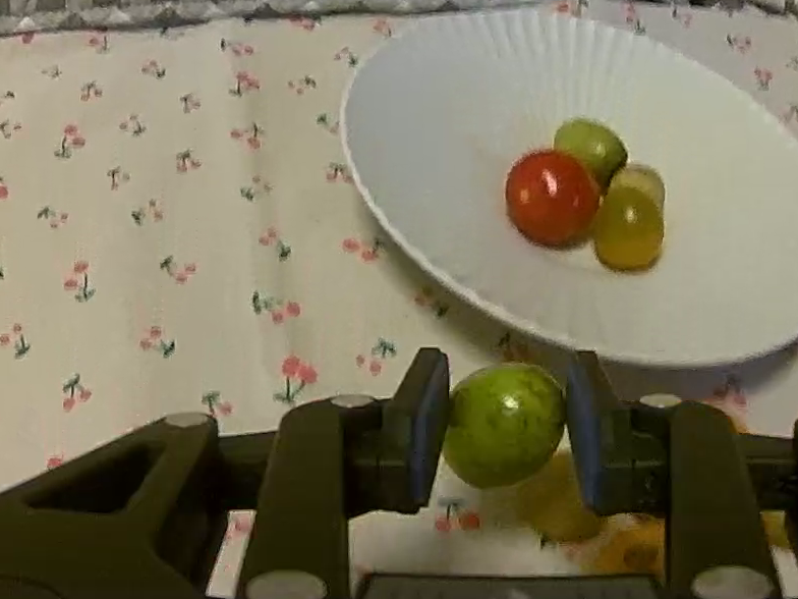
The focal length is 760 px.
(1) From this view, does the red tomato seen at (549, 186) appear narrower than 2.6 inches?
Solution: yes
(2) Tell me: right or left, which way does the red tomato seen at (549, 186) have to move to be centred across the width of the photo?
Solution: left
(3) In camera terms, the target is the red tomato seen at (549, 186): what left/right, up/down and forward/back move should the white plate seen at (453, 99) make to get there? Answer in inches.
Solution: right: 1.6 inches, then down: 1.5 inches, then back: 1.6 inches
